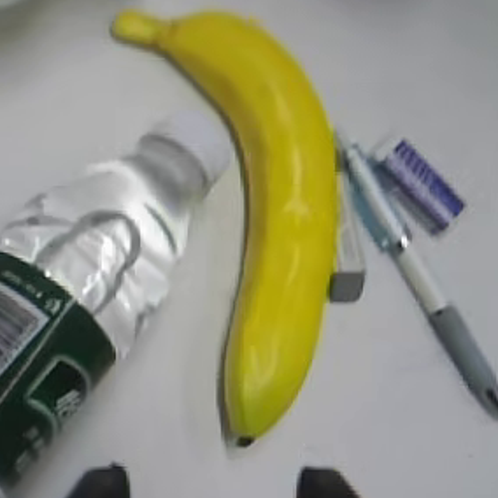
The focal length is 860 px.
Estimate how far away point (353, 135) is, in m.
0.41
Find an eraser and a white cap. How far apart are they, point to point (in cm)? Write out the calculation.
Eraser: pixel (428, 199), depth ≈ 39.9 cm
White cap: pixel (195, 130), depth ≈ 36.1 cm
Offset across the image ≈ 11.0 cm
Depth offset = 39.9 − 36.1 = 3.8 cm
Distance = √(offset across the image² + depth offset²) = √(11.0² + 3.8²) = 11.6 cm
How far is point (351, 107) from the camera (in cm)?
41.5
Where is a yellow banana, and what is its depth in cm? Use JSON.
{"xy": [237, 64], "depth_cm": 36.6}
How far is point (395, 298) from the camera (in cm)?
39.0
